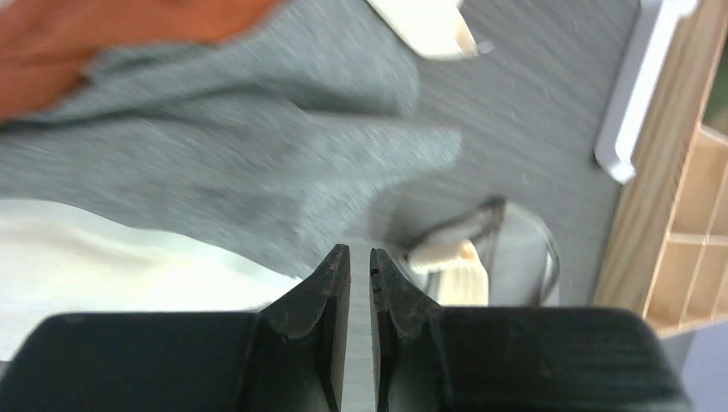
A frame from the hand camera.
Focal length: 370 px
Prompt: Is the grey cloth at pixel (233, 143) less than 2 inches from where the fingers end? Answer yes or no.
Response: no

